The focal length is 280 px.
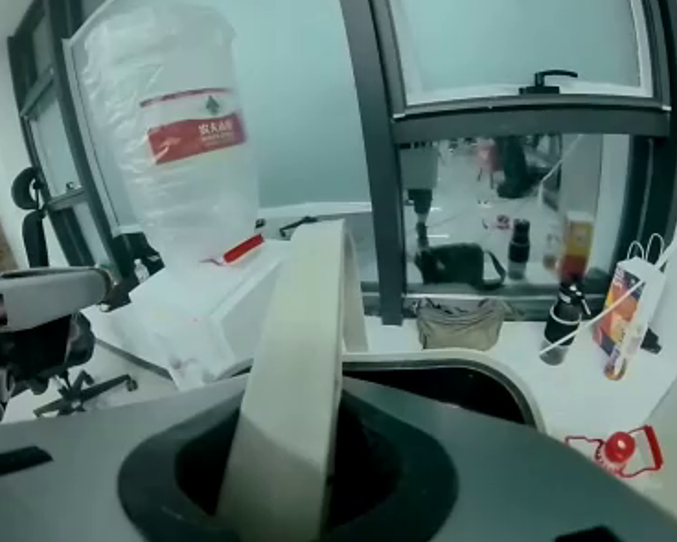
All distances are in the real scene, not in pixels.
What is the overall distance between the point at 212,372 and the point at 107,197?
5.173 ft

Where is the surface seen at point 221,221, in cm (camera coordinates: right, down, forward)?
(-20.3, -8.5, 44.9)

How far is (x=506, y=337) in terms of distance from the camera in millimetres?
884

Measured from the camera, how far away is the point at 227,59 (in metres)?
0.36

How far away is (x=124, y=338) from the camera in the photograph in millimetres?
1384

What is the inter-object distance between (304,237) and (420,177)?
0.90 metres

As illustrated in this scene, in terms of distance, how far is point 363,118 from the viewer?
2.335 feet

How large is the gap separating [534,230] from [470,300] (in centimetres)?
37.7

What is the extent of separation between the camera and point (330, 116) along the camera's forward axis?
2.647 ft

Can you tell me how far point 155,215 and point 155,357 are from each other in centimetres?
129.2

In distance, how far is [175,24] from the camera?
0.27 metres

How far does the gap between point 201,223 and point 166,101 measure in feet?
0.68

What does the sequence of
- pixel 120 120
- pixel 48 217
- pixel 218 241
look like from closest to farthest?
1. pixel 120 120
2. pixel 218 241
3. pixel 48 217

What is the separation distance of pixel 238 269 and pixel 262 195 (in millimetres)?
608

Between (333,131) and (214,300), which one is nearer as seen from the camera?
(214,300)

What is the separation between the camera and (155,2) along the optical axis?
676 millimetres

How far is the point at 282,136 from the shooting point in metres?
0.88

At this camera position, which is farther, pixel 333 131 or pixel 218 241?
pixel 333 131

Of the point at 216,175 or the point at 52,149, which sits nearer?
the point at 216,175

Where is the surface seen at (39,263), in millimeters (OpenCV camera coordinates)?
(-1198, 12, 746)

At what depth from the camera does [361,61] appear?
631 millimetres

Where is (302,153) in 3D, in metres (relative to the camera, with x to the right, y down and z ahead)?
(-0.118, -0.407, 0.897)

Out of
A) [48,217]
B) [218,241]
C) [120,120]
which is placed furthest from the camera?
[48,217]
